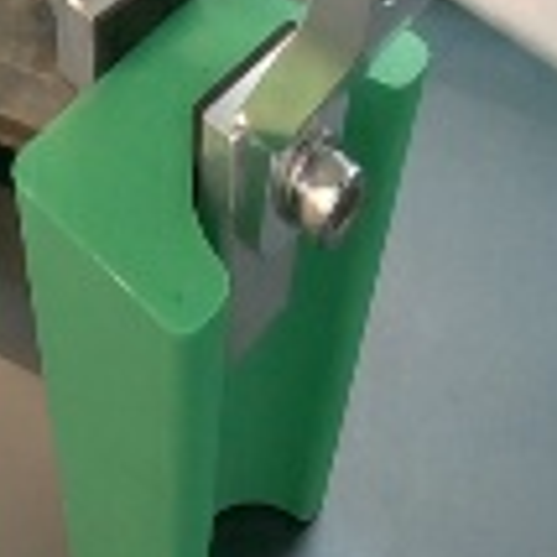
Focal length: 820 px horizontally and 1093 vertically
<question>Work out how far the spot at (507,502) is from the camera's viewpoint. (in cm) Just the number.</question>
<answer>21.6</answer>
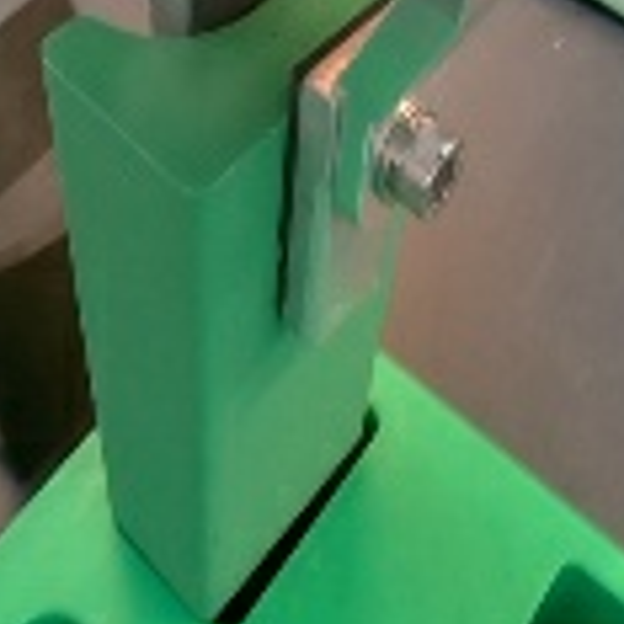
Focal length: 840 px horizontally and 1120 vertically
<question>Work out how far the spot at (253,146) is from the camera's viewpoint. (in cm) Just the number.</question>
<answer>12.2</answer>
